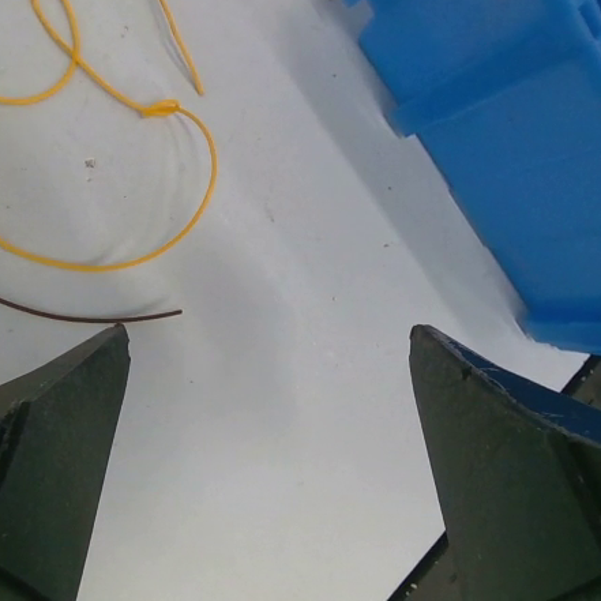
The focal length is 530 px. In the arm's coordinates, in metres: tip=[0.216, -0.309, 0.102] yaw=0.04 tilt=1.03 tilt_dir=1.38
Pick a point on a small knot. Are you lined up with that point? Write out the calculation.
Small knot: at (166, 106)
Where the gripper would land if lowered vertically: (198, 338)
Gap right in the picture ~ -0.016 m
Gap up in the picture ~ 0.100 m
Picture right, in the arm's axes = (cos(yaw), sin(yaw)) = (cos(0.04), sin(0.04)) = (0.999, 0.040)
Picture up, in the arm's axes = (-sin(yaw), cos(yaw)) = (-0.040, 0.999)
Move = gap right * picture right + gap up * picture up = -0.016 * (0.999, 0.040) + 0.100 * (-0.040, 0.999) = (-0.020, 0.099) m
Goal = tip + move = (0.216, -0.309) + (-0.020, 0.099) = (0.196, -0.210) m
Length of the move = sqrt((-0.020)**2 + 0.099**2) = 0.101 m
Lined up (within 0.02 m)? 0.101 >= 0.02, so no
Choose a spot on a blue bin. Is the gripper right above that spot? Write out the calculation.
Blue bin: at (543, 68)
Where the gripper would land if lowered vertically: (198, 338)
Gap right in the picture ~ 0.104 m
Gap up in the picture ~ 0.096 m
Picture right, in the arm's axes = (cos(yaw), sin(yaw)) = (cos(0.04), sin(0.04)) = (0.999, 0.040)
Picture up, in the arm's axes = (-sin(yaw), cos(yaw)) = (-0.040, 0.999)
Move = gap right * picture right + gap up * picture up = 0.104 * (0.999, 0.040) + 0.096 * (-0.040, 0.999) = (0.100, 0.100) m
Goal = tip + move = (0.216, -0.309) + (0.100, 0.100) = (0.316, -0.209) m
Length of the move = sqrt(0.100**2 + 0.100**2) = 0.141 m
Lined up (within 0.02 m)? 0.141 >= 0.02, so no
